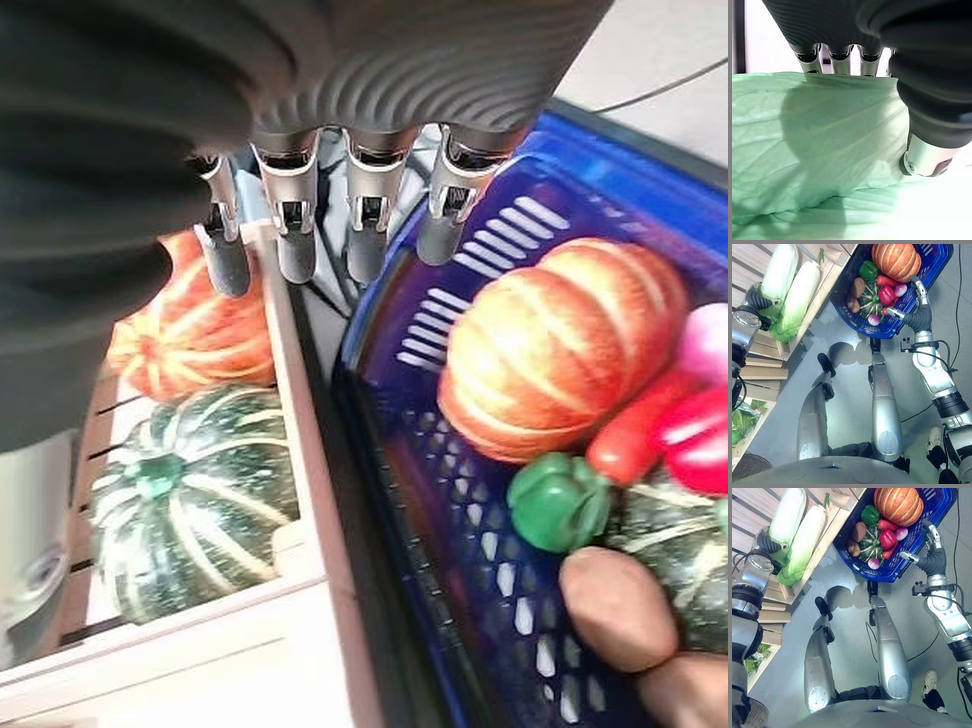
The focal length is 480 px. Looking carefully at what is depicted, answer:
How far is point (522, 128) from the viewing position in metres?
0.109

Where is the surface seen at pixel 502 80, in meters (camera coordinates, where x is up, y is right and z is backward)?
(0.050, 0.024, -0.091)

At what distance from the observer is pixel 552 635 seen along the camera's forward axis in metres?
0.362

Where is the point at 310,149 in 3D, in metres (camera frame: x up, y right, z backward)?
(0.055, -0.014, -0.126)

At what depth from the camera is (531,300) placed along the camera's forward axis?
399mm

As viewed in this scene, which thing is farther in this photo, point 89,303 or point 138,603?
point 138,603

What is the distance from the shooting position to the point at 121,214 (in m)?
0.063

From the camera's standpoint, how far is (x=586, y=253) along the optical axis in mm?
409

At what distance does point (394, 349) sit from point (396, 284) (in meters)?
0.069

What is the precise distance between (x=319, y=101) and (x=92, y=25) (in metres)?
0.046

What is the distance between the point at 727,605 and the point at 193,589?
0.372 metres

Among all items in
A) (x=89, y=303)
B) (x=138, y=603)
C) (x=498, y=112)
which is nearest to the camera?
(x=89, y=303)

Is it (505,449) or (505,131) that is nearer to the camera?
(505,131)

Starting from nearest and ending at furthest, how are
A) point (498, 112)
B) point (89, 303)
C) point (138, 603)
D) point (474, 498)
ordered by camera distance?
point (89, 303)
point (498, 112)
point (138, 603)
point (474, 498)

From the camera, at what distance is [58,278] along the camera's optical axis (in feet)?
0.207

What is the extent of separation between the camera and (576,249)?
0.419 metres

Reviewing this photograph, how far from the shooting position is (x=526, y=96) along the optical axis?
9.8 cm

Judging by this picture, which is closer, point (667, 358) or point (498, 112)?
point (498, 112)

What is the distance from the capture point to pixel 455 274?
0.521 meters

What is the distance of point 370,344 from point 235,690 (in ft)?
1.157

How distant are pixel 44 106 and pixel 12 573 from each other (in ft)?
0.244

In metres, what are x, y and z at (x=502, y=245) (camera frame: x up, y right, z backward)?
(0.118, 0.137, -0.498)

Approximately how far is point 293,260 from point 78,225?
110 mm
